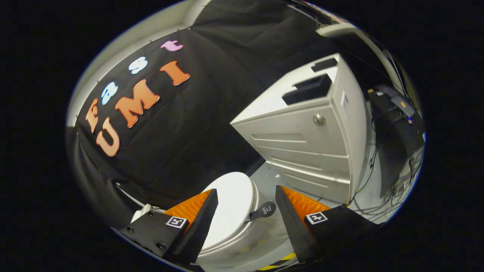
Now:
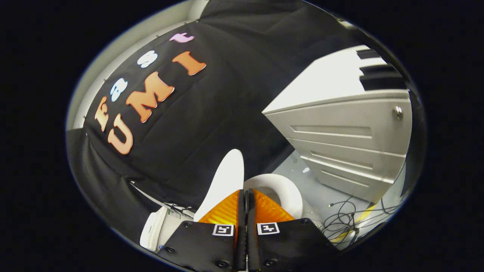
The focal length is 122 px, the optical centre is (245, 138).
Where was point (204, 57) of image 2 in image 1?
[189, 68]
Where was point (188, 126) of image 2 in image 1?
[170, 133]
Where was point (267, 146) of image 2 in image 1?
[243, 154]
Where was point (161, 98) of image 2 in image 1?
[147, 106]
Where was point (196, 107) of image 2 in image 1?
[178, 116]
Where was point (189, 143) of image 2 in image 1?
[171, 149]
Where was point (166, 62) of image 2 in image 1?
[154, 71]
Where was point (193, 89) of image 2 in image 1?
[177, 98]
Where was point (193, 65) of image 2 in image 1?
[178, 76]
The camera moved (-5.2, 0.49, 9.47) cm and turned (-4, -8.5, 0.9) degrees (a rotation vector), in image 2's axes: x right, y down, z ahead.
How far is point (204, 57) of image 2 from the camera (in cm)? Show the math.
Same point in image 1: (189, 68)
Lens distortion: too large to triangulate
Estimated depth ≈ 82.1 cm
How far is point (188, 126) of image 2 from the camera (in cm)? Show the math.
Same point in image 1: (170, 133)
Lens distortion: too large to triangulate
Estimated depth ≈ 92.8 cm
